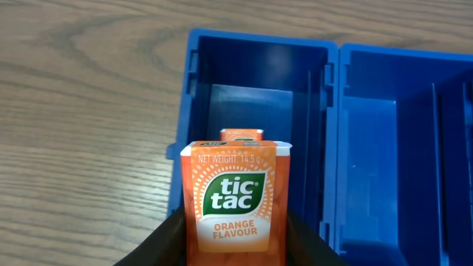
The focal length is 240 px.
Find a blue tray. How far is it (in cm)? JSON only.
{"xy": [375, 122], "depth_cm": 22.8}
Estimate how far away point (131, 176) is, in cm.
22.2
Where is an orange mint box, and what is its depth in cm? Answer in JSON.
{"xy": [230, 134], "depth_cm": 20.6}
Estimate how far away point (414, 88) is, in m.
0.198
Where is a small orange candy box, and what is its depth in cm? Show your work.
Pixel: (235, 171)
Edges: (185, 203), (287, 203)
Apparent size = 287 − 185 = 102 px
True size ≈ 3.5 cm
Distance = focal length × true size / apparent size = 240 × 3.5 / 102 = 8.2 cm
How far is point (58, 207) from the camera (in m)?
0.217
